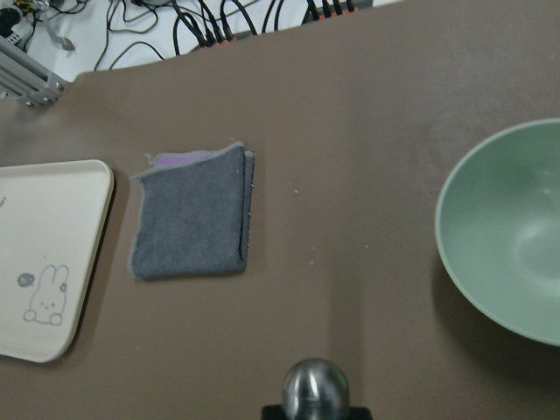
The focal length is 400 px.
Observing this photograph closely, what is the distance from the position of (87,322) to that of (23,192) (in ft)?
0.71

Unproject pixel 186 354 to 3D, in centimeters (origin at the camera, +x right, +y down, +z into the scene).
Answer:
(-8.2, 12.7, 35.2)

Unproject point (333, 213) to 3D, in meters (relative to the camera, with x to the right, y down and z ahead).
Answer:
(0.044, 0.004, 0.341)

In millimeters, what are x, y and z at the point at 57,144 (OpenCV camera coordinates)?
(-287, -82, 518)

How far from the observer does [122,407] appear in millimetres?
360

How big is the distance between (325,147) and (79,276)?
11.45 inches

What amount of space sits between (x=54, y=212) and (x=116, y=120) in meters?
0.13

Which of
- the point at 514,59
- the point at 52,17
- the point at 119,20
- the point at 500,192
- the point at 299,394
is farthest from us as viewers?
the point at 52,17

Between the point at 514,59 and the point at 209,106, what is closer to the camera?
the point at 514,59

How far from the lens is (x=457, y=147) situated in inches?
12.54

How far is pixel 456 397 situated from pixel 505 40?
0.918ft

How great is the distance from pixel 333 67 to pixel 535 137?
0.647 feet

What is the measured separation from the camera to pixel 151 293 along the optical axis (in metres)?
0.39

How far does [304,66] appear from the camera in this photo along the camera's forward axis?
405mm

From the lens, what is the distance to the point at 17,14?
0.81 metres

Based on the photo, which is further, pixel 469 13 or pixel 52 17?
pixel 52 17

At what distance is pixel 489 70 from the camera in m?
0.33

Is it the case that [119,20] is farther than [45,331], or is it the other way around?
[119,20]

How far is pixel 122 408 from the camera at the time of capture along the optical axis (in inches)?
14.15

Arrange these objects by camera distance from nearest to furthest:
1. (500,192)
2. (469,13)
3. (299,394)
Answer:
(299,394) < (500,192) < (469,13)

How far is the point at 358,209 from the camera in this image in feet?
1.09

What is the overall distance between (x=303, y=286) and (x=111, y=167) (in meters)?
0.28

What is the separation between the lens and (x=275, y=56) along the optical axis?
1.391 feet
